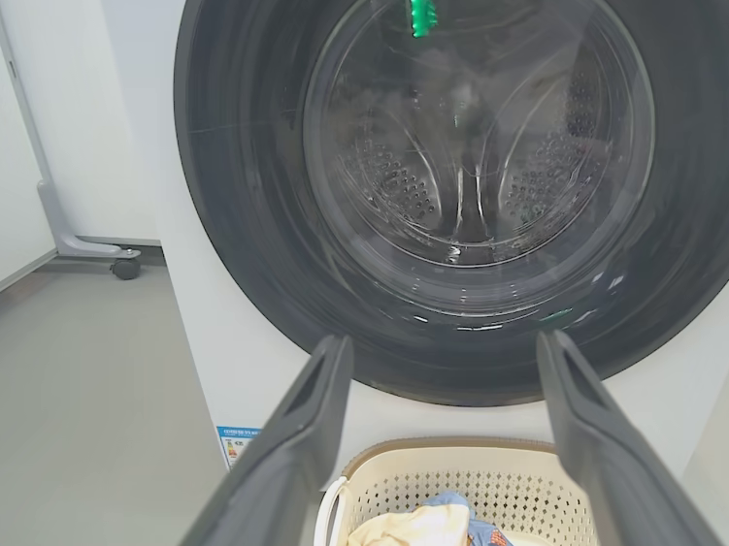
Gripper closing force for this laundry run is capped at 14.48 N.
**So how far is the basket seen at <483, 495> from the door seen at <716, 116>?**
461 millimetres.

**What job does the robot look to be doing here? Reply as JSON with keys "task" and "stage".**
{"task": "handling laundry at a washing machine", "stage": "clothes in the basket, nothing visible between the gripper fingers"}

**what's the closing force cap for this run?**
14.48 N

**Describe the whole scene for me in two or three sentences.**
A two-fingered gripper is in front of a white front-loading washer with a dark round door area. Below it is a cream basket with some cloth inside, including yellowish and blue pieces. On the left there's a grey floor and a white panel or stand on a caster.

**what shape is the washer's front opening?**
Round

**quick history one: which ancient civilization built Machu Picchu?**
The Inca built Machu Picchu in the 15th century.

